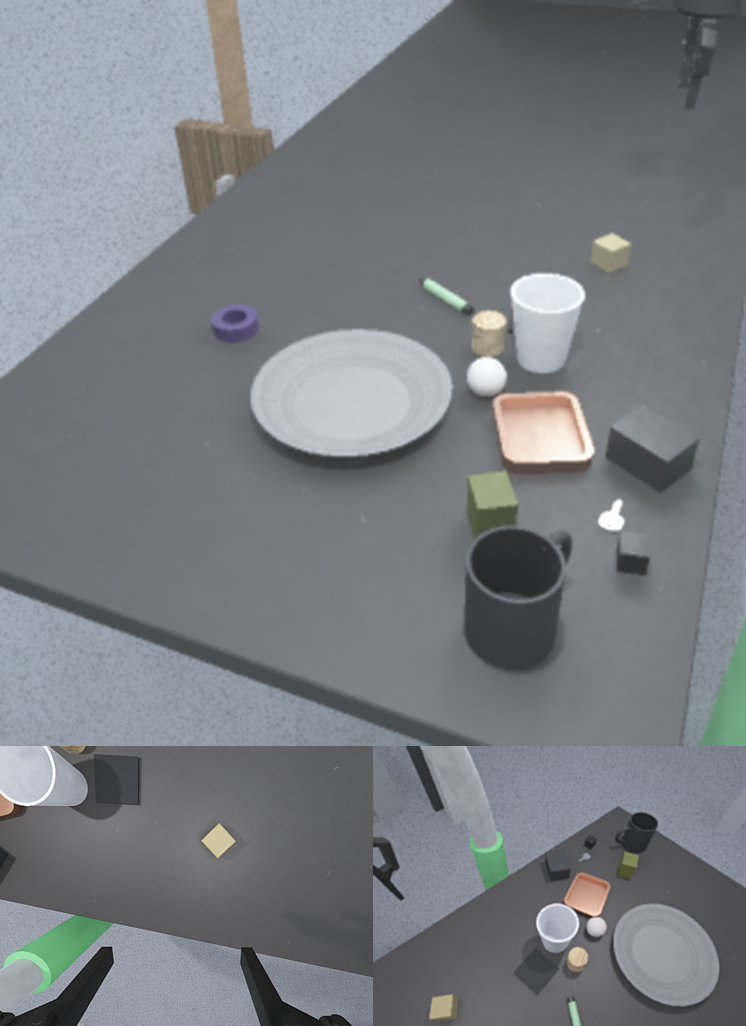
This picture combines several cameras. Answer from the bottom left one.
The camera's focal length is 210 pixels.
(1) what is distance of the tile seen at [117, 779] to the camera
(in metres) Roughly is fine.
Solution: 0.32 metres
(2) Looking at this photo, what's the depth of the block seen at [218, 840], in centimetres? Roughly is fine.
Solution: 30 centimetres
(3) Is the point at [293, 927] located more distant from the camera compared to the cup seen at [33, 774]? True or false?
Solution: True
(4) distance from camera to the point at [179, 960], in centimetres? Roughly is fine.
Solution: 124 centimetres
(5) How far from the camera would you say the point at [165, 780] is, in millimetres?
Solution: 322 millimetres
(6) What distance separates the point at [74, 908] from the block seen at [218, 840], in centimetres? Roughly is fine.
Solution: 28 centimetres
